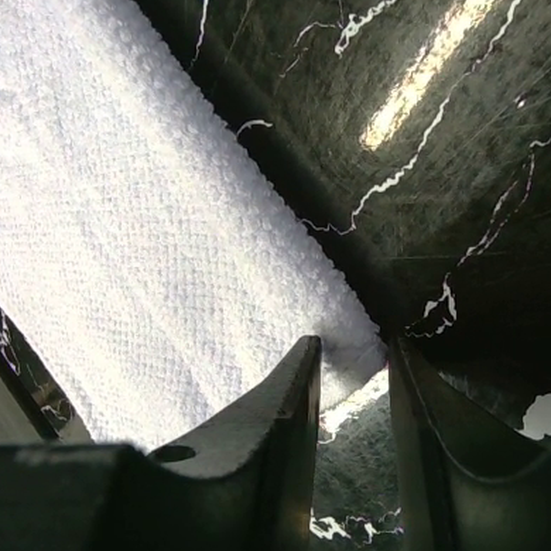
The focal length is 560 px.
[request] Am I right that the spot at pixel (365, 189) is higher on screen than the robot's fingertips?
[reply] Yes.
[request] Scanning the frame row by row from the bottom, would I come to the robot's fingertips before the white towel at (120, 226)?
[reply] Yes.
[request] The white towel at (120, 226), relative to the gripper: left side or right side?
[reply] My answer: left.
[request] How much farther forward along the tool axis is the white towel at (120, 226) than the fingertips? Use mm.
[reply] Roughly 60 mm ahead of the tips.
